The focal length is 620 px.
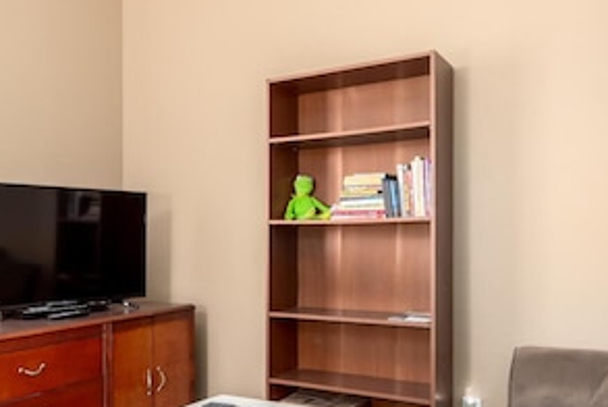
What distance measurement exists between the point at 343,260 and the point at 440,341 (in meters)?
0.65

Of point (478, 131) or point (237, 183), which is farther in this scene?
point (237, 183)

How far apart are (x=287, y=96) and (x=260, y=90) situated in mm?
313

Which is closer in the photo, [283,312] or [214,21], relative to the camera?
[283,312]

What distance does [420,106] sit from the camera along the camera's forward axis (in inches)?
116

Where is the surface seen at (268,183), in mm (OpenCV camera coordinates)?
(-180, -88, 2919)

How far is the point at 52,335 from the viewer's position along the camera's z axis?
2.40m

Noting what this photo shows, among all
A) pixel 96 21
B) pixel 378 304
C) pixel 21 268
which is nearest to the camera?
pixel 21 268

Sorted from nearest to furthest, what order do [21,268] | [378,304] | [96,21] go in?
[21,268], [378,304], [96,21]

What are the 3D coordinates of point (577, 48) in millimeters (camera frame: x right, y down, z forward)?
(1088, -618, 2727)

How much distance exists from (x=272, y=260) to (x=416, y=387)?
859mm

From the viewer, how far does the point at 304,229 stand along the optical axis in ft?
10.4

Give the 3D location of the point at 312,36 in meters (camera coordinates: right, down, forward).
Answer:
(0.02, -0.85, 3.25)

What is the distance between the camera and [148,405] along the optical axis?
2927mm

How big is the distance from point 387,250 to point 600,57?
45.7 inches

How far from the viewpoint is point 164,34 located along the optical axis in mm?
3660

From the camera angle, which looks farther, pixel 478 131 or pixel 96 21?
pixel 96 21

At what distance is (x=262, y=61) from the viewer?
3366 millimetres

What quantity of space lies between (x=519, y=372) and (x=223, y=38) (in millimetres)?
2274

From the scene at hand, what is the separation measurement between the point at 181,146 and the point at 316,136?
3.52 feet

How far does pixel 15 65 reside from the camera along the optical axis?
3042 mm

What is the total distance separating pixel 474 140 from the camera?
2.88 meters

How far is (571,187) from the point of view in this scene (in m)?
2.72
